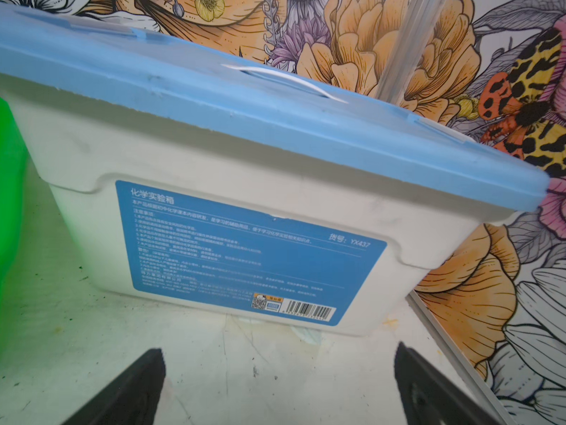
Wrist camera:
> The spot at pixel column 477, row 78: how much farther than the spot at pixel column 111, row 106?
Around 21.7 cm, I think.
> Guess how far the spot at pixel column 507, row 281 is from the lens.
27.2 cm.
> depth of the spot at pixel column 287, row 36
Roughly 40.9 cm from the viewpoint.
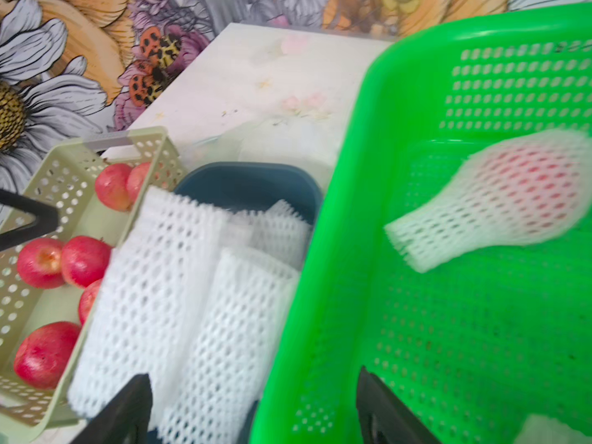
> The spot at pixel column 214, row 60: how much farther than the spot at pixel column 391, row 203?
Around 22.7 cm, I think.
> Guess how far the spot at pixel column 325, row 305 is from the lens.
17.7 cm.
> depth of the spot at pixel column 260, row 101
Roughly 42.8 cm from the viewpoint.
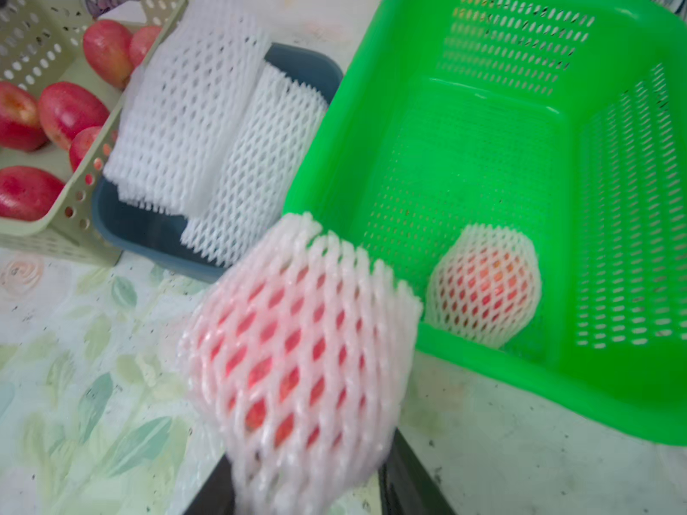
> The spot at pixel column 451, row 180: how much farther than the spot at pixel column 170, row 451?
Around 12.0 cm, I think.
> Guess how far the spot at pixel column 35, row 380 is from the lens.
21.0 cm.
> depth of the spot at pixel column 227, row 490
Roughly 5.9 cm from the viewpoint.
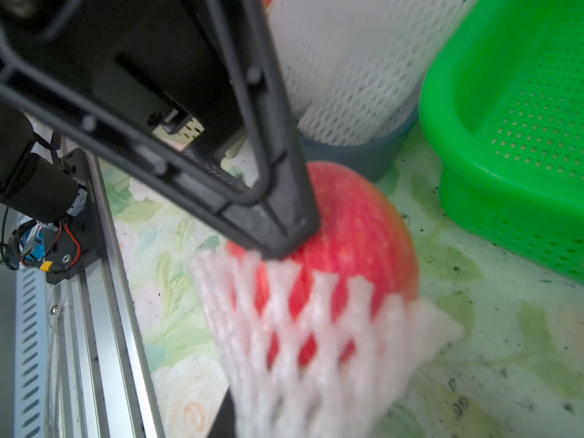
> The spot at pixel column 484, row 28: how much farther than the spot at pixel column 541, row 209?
Around 5.2 cm, I think.
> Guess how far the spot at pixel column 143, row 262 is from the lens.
24.2 cm.
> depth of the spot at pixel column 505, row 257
Roughly 19.3 cm from the viewpoint.
